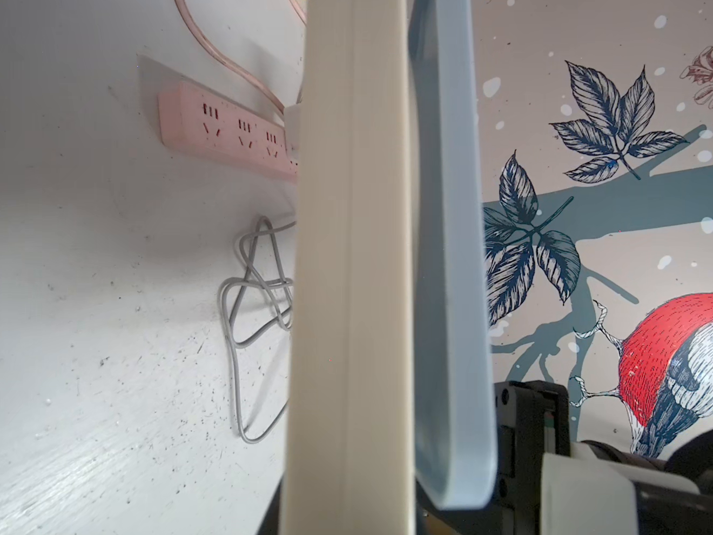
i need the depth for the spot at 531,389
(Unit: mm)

It's about 190mm away.

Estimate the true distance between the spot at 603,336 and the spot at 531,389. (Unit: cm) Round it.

Around 64cm.

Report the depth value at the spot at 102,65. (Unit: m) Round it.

It's roughly 0.24m from the lens.

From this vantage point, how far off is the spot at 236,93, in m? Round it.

That's 0.37m.

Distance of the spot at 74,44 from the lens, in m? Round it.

The depth is 0.22m.

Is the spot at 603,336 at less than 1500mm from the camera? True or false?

True.

